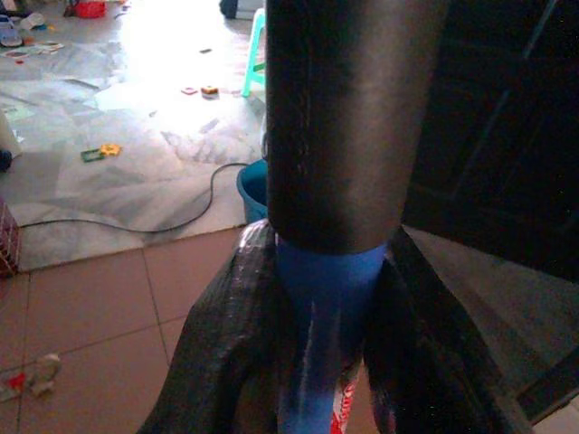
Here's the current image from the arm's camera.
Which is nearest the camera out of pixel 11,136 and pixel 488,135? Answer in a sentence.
In this photo, of pixel 11,136 and pixel 488,135, the one closer to the camera is pixel 488,135.
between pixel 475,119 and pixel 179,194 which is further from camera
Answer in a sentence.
Comparing how far pixel 475,119 and pixel 179,194 are from the camera, the farther is pixel 179,194.
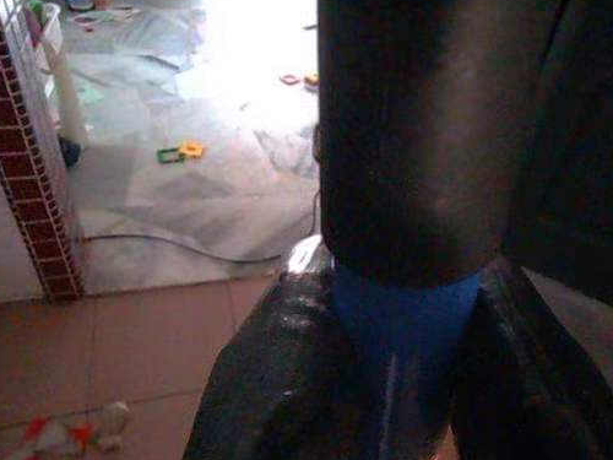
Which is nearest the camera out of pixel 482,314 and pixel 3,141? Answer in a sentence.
In this photo, of pixel 482,314 and pixel 3,141, the one closer to the camera is pixel 482,314.
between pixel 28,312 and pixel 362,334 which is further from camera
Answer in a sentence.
Comparing how far pixel 28,312 and pixel 362,334 are from the camera, the farther is pixel 28,312.
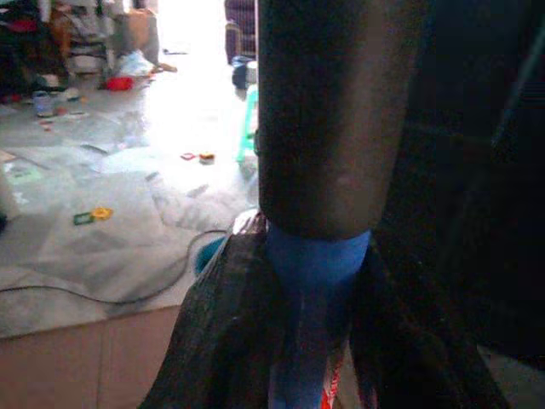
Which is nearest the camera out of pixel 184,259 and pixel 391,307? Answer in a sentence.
In this photo, of pixel 184,259 and pixel 391,307, the one closer to the camera is pixel 391,307.
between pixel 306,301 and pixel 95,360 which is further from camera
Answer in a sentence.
Comparing how far pixel 306,301 and pixel 95,360 are from the camera, the farther is pixel 95,360.
